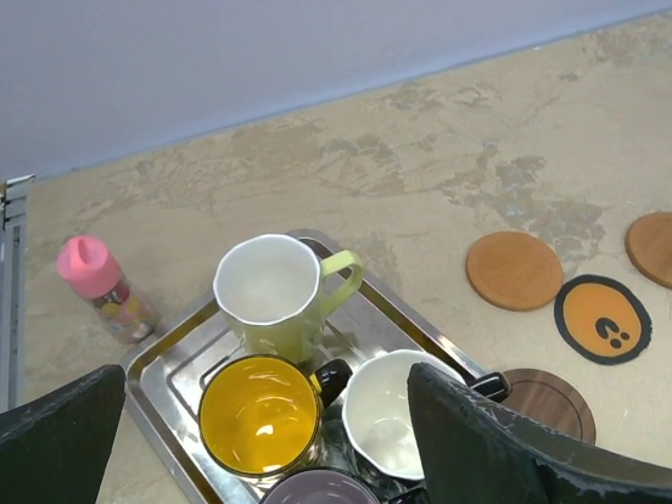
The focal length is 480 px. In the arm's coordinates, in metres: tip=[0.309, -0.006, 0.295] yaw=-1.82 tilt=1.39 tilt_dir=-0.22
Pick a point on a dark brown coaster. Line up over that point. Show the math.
Dark brown coaster: pixel (546, 398)
Spot straight below the gripper: (315, 497)
Offset right in the image ≈ 0.185 m
Offset up in the image ≈ 0.071 m
Image right, in the arm's axes = (cos(yaw), sin(yaw)) = (cos(-1.82), sin(-1.82)) = (-0.247, -0.969)
Image up, in the arm's axes = (-sin(yaw), cos(yaw)) = (0.969, -0.247)
Move = offset right × image right + offset up × image up = 0.185 × (-0.247, -0.969) + 0.071 × (0.969, -0.247) = (0.023, -0.197) m
New position = tip + move = (0.309, -0.006) + (0.023, -0.197) = (0.332, -0.203) m
Distance to move = √(0.023² + (-0.197)²) = 0.198 m
Lined up before the move (within 0.02 m)? 0.198 ≥ 0.02, so no
